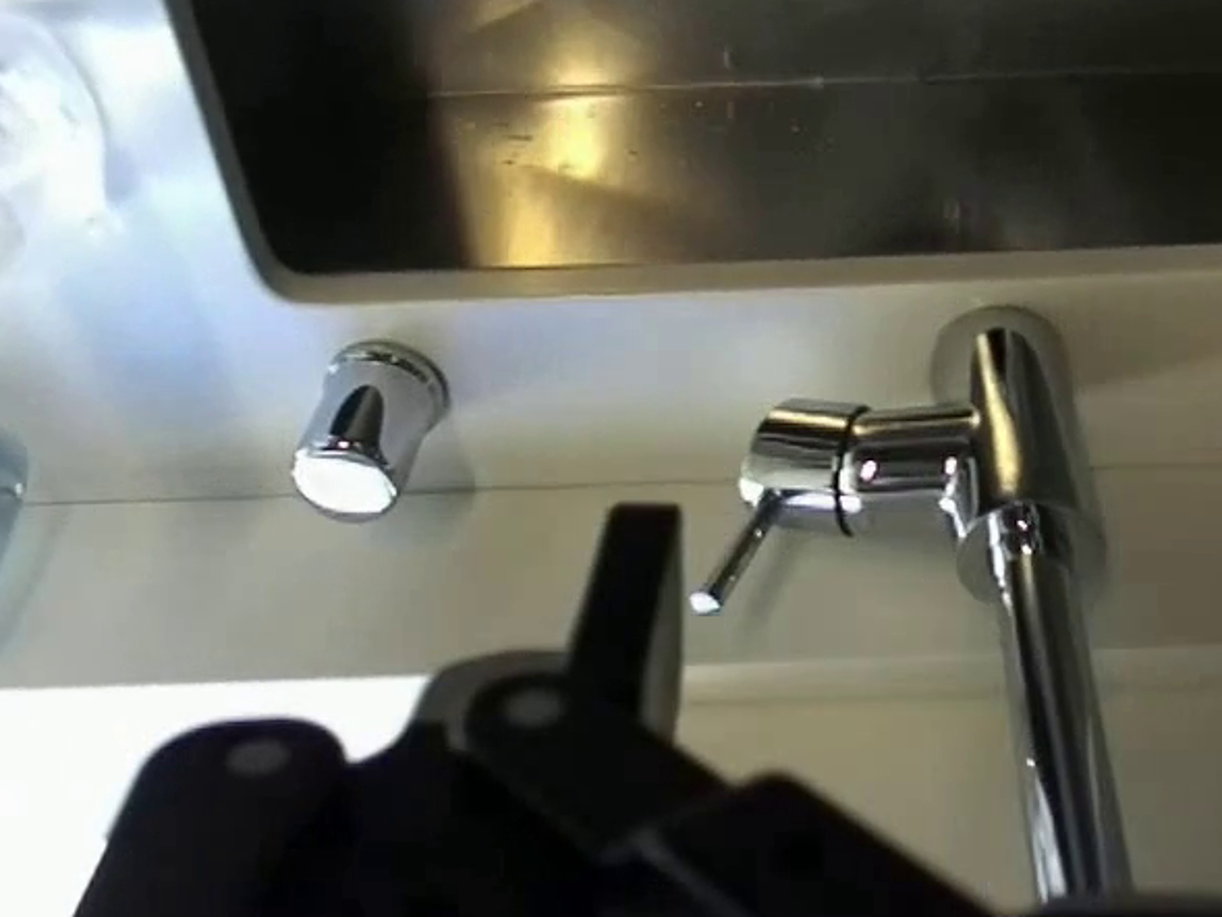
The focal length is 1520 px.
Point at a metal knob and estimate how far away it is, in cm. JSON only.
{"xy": [370, 432], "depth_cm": 56.4}
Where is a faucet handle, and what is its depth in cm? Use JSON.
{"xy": [737, 557], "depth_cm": 53.4}
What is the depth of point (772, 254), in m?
0.61
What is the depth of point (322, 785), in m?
0.10
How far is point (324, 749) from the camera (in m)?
0.11
